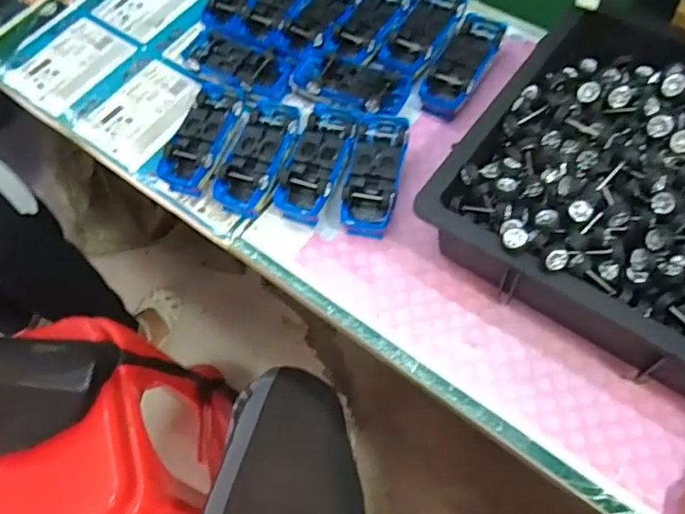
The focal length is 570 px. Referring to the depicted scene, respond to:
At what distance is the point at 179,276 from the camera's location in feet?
4.70

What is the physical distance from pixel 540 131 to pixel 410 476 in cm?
83.3

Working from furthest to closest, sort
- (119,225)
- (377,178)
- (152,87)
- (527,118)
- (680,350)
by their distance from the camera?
(119,225)
(152,87)
(377,178)
(527,118)
(680,350)

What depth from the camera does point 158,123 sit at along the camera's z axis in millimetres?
692

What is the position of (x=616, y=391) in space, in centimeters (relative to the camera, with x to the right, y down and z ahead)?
(23.5, 11.5, 48.6)

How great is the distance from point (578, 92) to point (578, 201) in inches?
5.02

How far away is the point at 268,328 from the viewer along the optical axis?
1.38m

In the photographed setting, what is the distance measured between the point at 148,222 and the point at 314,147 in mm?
694

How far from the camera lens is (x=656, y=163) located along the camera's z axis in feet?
1.45

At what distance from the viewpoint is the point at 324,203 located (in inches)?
23.41

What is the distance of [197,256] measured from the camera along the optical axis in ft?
4.75

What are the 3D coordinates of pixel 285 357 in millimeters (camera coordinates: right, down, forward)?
(-131, 231, 1303)

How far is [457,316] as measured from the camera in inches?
20.86

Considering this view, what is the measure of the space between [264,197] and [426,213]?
0.19 metres

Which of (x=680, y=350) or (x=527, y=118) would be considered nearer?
(x=680, y=350)

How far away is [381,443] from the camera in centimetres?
116.3

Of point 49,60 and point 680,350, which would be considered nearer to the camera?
point 680,350

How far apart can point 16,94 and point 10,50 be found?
7.9 cm

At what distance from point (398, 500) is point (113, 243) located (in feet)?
2.65

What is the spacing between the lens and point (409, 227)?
1.921 ft

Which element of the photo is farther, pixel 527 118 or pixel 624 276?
pixel 527 118

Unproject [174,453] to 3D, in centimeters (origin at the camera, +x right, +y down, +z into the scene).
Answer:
(-36.3, 42.4, 122.8)

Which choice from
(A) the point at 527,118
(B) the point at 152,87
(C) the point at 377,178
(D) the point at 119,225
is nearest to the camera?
(A) the point at 527,118
